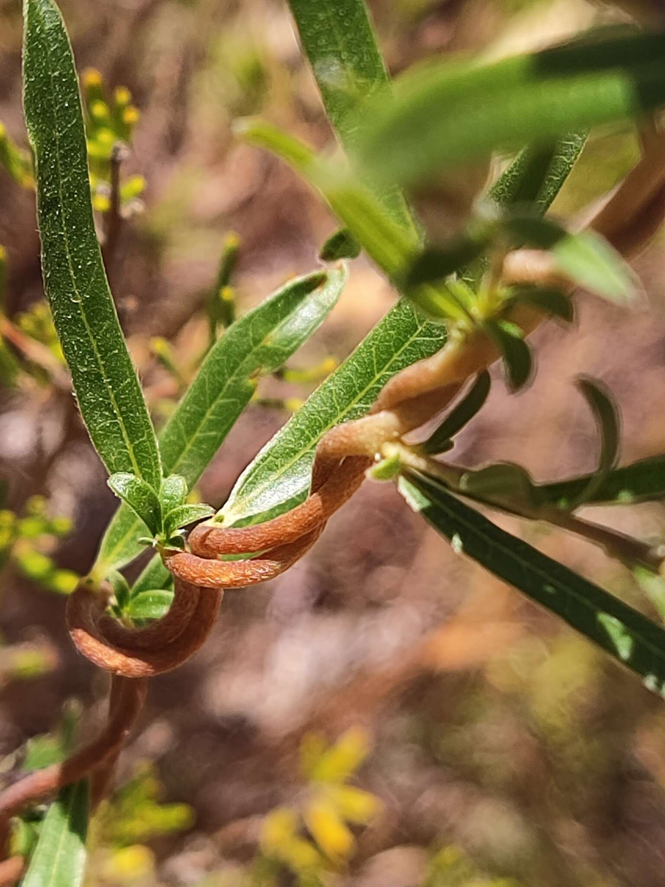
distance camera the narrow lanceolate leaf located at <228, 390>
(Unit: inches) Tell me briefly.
The depth of the narrow lanceolate leaf located at <228, 390> is 4.3 in.
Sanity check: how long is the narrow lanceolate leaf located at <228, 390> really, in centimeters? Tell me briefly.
Measured along its longest side, the narrow lanceolate leaf located at <228, 390> is about 3.6 cm.
